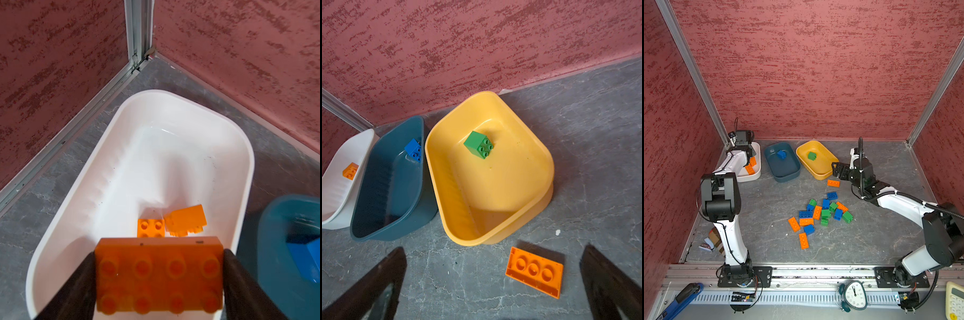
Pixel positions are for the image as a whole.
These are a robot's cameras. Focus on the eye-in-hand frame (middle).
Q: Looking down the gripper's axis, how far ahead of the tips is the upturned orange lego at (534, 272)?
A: Around 2.8 in to go.
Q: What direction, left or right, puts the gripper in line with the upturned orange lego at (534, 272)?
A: Should be right.
